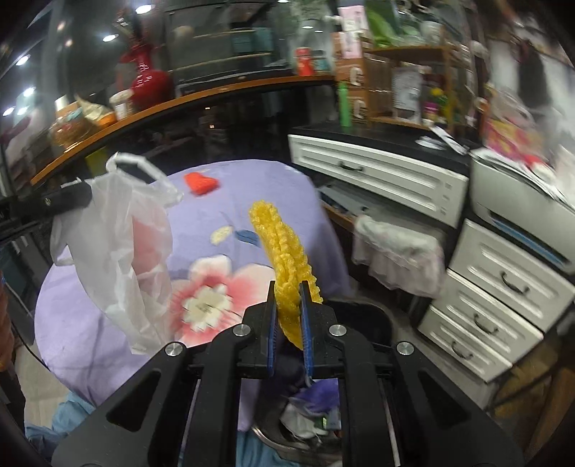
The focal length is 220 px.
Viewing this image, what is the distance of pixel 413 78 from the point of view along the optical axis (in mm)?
534

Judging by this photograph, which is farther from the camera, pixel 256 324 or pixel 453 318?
pixel 453 318

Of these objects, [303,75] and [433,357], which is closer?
[433,357]

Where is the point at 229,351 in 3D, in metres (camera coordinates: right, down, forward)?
(-0.020, 0.041, 0.065)

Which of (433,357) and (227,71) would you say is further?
(227,71)

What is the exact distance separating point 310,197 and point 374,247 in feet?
1.431

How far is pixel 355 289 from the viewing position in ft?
3.452

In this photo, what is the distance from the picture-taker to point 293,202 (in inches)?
15.49

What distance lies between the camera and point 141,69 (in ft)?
2.272

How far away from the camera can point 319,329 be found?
80 millimetres

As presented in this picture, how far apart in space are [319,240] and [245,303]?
0.150 metres

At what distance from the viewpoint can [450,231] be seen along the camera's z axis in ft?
1.636

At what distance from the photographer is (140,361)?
0.165 metres

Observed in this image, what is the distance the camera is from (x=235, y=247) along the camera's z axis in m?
0.309

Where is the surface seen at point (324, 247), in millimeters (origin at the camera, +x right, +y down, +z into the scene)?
(57, 25, 346)

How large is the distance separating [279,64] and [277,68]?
61 millimetres

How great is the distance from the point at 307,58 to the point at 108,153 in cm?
144.2

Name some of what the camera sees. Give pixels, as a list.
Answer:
- yellow foam net (284, 259)
